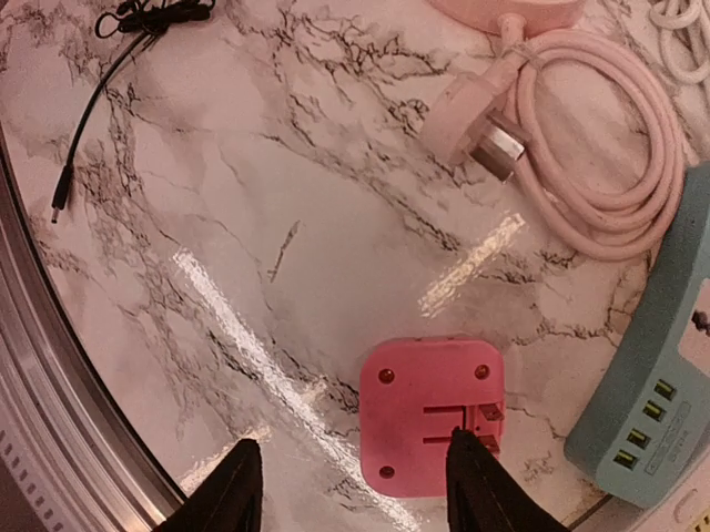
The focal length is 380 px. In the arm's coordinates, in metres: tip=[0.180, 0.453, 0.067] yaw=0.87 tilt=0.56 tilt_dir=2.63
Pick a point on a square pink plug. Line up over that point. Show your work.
Square pink plug: at (428, 415)
Going straight down, the gripper lands at: (362, 411)
Offset right in the image ≈ 0.025 m
Offset up in the image ≈ -0.001 m
Image right, in the arm's axes = (cos(yaw), sin(yaw)) = (cos(0.87), sin(0.87)) = (0.645, 0.764)
Image up, in the arm's axes = (-sin(yaw), cos(yaw)) = (-0.764, 0.645)
Move = offset right × image right + offset up × image up = 0.025 × (0.645, 0.764) + (-0.001) × (-0.764, 0.645) = (0.017, 0.018) m
New position = tip + move = (0.180, 0.453) + (0.017, 0.018) = (0.197, 0.471) m
Distance to move = √(0.017² + 0.018²) = 0.025 m
Already lined up (within 0.02 m)? 0.025 ≥ 0.02, so no
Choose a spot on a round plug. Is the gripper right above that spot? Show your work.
Round plug: at (473, 122)
Going straight down, the gripper lands at: (362, 411)
Offset right in the image ≈ 0.041 m
Offset up in the image ≈ 0.102 m
Image right, in the arm's axes = (cos(yaw), sin(yaw)) = (cos(0.87), sin(0.87)) = (0.645, 0.764)
Image up, in the arm's axes = (-sin(yaw), cos(yaw)) = (-0.764, 0.645)
Move = offset right × image right + offset up × image up = 0.041 × (0.645, 0.764) + 0.102 × (-0.764, 0.645) = (-0.051, 0.097) m
New position = tip + move = (0.180, 0.453) + (-0.051, 0.097) = (0.129, 0.550) m
Distance to move = √((-0.051)² + 0.097²) = 0.110 m
Lined up (within 0.02 m)? 0.110 ≥ 0.02, so no
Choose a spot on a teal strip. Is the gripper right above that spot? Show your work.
Teal strip: at (656, 366)
Going straight down, the gripper lands at: (362, 411)
Offset right in the image ≈ 0.115 m
Offset up in the image ≈ 0.012 m
Image right, in the arm's axes = (cos(yaw), sin(yaw)) = (cos(0.87), sin(0.87)) = (0.645, 0.764)
Image up, in the arm's axes = (-sin(yaw), cos(yaw)) = (-0.764, 0.645)
Move = offset right × image right + offset up × image up = 0.115 × (0.645, 0.764) + 0.012 × (-0.764, 0.645) = (0.065, 0.096) m
New position = tip + move = (0.180, 0.453) + (0.065, 0.096) = (0.245, 0.549) m
Distance to move = √(0.065² + 0.096²) = 0.116 m
Lined up (within 0.02 m)? 0.116 ≥ 0.02, so no
